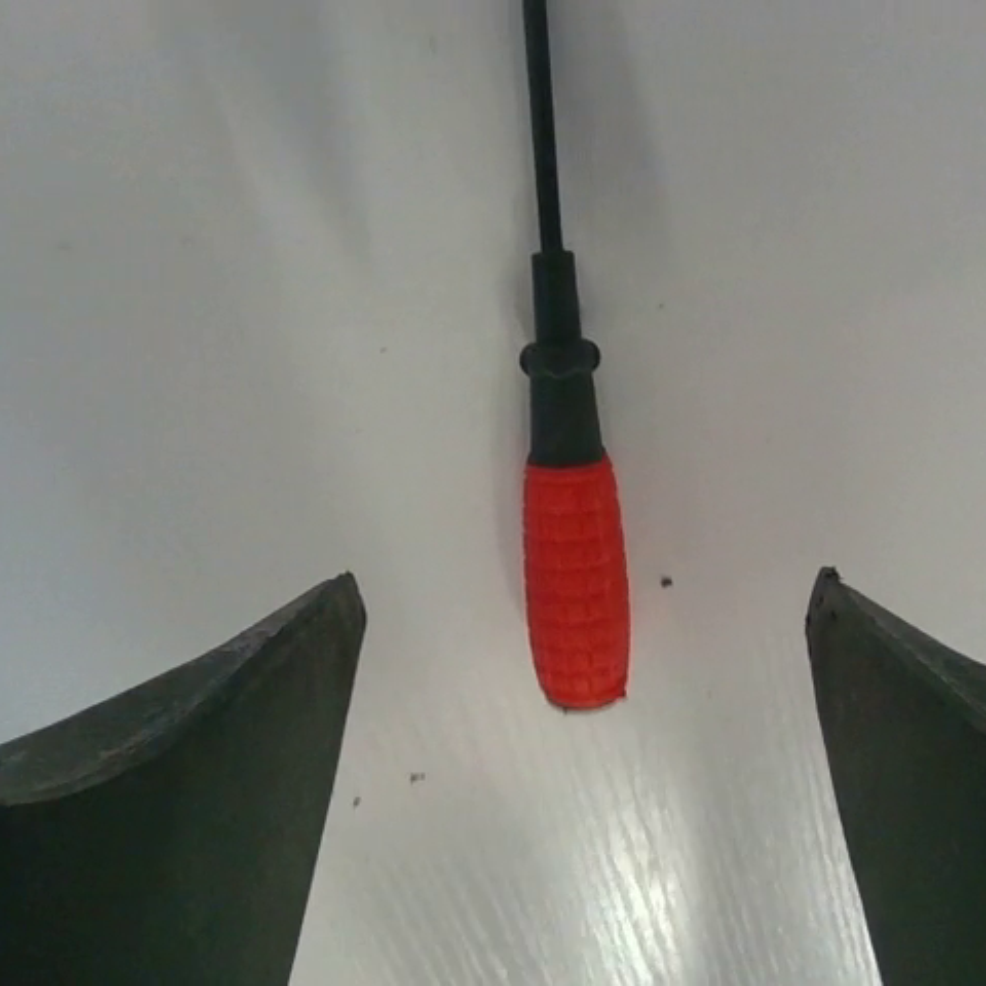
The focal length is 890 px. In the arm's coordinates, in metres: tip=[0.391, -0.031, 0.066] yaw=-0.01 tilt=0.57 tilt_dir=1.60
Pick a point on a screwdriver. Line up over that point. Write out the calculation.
Screwdriver: pixel (576, 553)
Spot straight below the gripper: (589, 519)
Offset right in the picture ≈ -0.003 m
Offset up in the picture ≈ -0.007 m
Picture right, in the arm's axes = (cos(yaw), sin(yaw)) = (cos(-0.01), sin(-0.01)) = (1.000, -0.010)
Picture up, in the arm's axes = (-sin(yaw), cos(yaw)) = (0.010, 1.000)
Move = offset right × picture right + offset up × picture up = -0.003 × (1.000, -0.010) + (-0.007) × (0.010, 1.000) = (-0.003, -0.007) m
New position = tip + move = (0.391, -0.031) + (-0.003, -0.007) = (0.388, -0.038) m
Distance to move = √((-0.003)² + (-0.007)²) = 0.008 m
Lined up before moving (within 0.02 m)? 0.008 < 0.02, so yes
